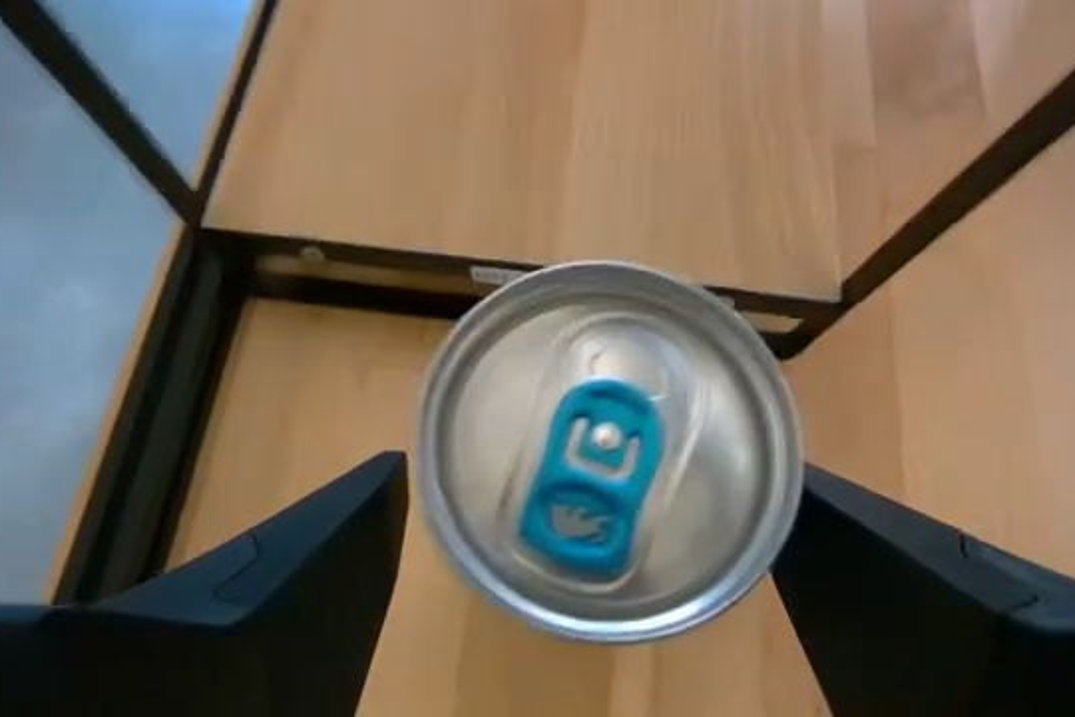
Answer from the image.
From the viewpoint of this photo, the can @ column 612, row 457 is 8.3 cm away.
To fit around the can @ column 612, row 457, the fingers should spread 4.9 cm.
